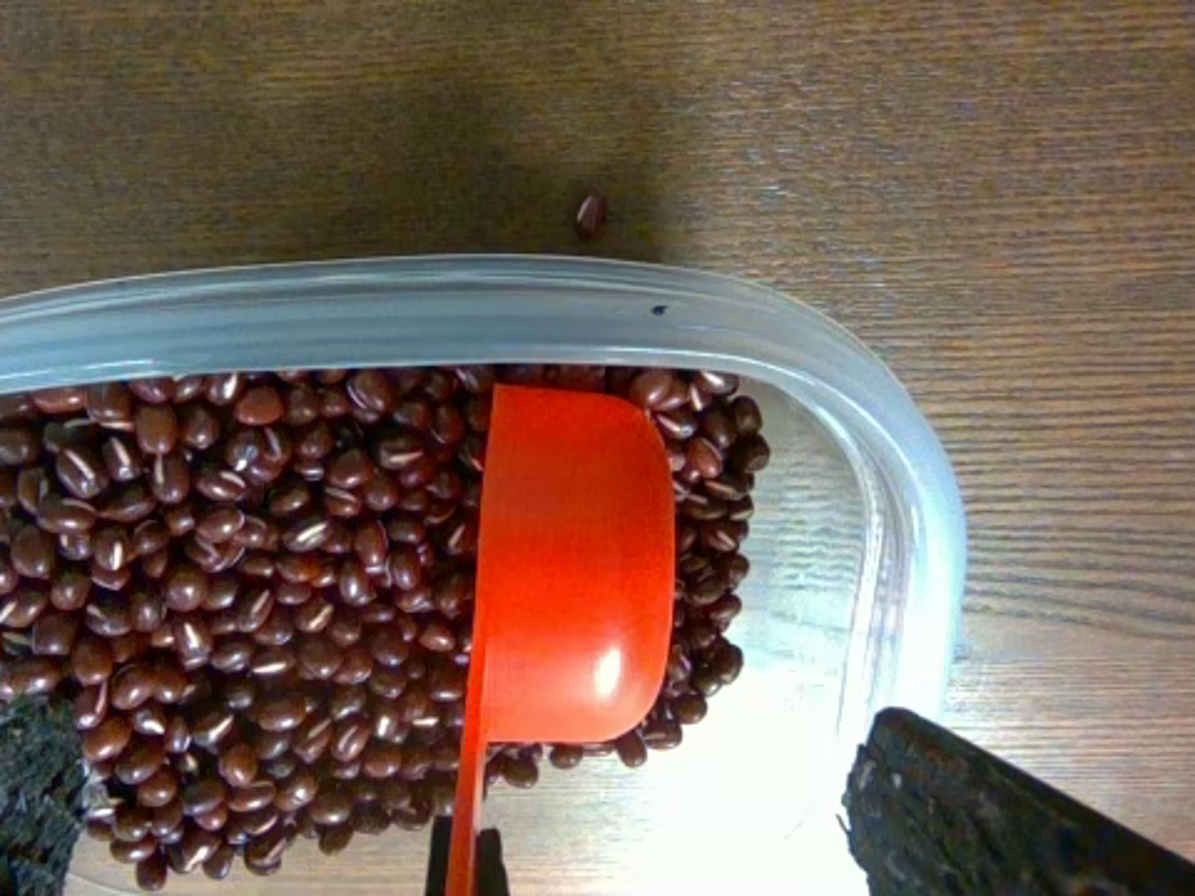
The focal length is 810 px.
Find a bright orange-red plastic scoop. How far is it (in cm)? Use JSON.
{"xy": [576, 499], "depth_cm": 11.4}
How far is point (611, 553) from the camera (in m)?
0.112
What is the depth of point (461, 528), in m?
0.130
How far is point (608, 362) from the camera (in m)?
0.097
